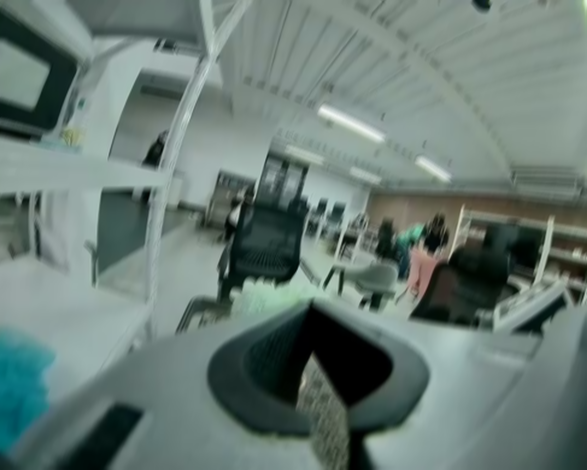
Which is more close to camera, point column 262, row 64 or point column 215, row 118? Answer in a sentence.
Comparing point column 262, row 64 and point column 215, row 118, the smaller distance from the camera belongs to point column 262, row 64.
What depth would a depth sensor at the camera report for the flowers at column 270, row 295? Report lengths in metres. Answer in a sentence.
Along the camera's viewing axis, the flowers at column 270, row 295 are 0.2 m out.
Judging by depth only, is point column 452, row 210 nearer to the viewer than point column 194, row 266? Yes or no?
no
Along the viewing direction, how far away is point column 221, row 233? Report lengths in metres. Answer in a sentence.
The photo places point column 221, row 233 at a depth of 3.7 m.
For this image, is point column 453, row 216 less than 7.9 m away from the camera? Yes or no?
yes
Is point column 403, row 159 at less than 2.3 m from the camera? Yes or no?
no
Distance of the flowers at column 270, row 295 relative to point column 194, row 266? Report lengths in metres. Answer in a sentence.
Measured point to point, point column 194, row 266 and the flowers at column 270, row 295 are 2.3 m apart.
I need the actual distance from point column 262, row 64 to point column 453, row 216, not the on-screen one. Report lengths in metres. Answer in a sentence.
The estimated distance from point column 453, row 216 to point column 262, row 64 is 5.0 m.
